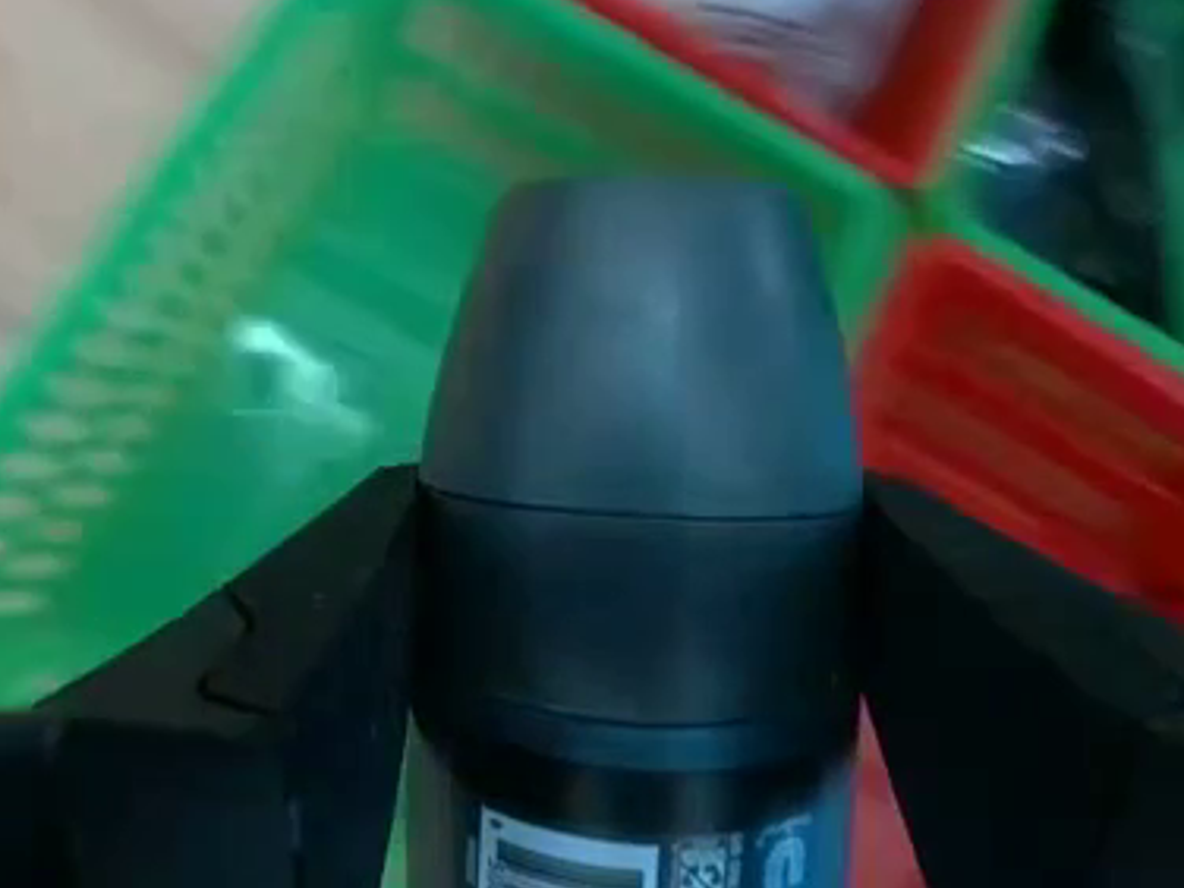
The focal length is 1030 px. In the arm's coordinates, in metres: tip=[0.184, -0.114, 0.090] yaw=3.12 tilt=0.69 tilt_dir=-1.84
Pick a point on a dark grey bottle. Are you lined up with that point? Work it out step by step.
Dark grey bottle: pixel (628, 486)
Spot straight below the gripper: (633, 508)
Gap right in the image ≈ -0.007 m
Gap up in the image ≈ -0.001 m
Image right, in the arm's axes = (cos(yaw), sin(yaw)) = (cos(3.12), sin(3.12)) = (-1.000, 0.022)
Image up, in the arm's axes = (-sin(yaw), cos(yaw)) = (-0.022, -1.000)
Move = gap right · image right + gap up · image up = -0.007 · (-1.000, 0.022) + (-0.001) · (-0.022, -1.000) = (0.007, 0.001) m
New position = tip + move = (0.184, -0.114) + (0.007, 0.001) = (0.191, -0.113) m
Length of the move = √(0.007² + 0.001²) = 0.007 m
Lined up (within 0.02 m)? 0.007 < 0.02, so yes
